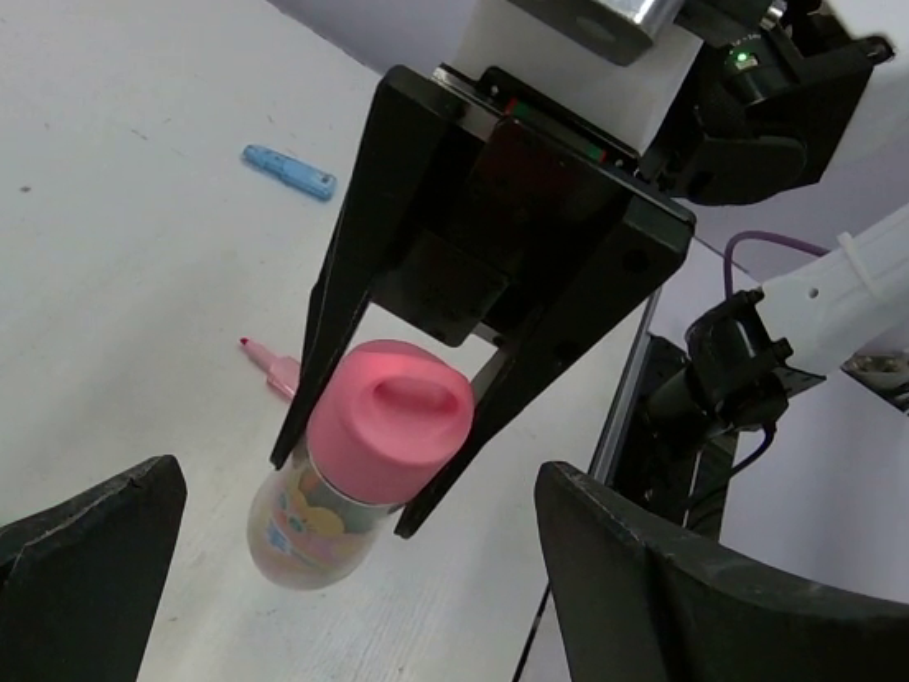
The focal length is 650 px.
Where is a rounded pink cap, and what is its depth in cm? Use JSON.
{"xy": [394, 412], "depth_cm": 17.2}
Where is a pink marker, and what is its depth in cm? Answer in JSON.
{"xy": [284, 369], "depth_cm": 46.5}
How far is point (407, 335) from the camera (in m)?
0.531
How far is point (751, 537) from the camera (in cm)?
55.3
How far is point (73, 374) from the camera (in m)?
0.419
